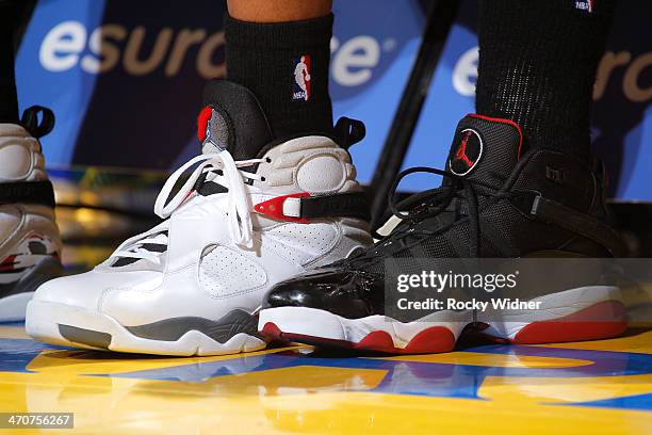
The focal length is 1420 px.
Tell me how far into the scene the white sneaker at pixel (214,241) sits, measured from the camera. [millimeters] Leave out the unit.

1189

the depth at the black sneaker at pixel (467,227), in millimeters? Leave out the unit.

1191

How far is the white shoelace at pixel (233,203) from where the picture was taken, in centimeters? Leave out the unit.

119.1

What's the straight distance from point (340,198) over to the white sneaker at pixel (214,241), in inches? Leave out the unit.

4.8

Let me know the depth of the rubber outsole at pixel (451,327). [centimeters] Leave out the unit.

116.6

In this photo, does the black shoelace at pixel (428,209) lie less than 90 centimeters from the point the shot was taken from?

No

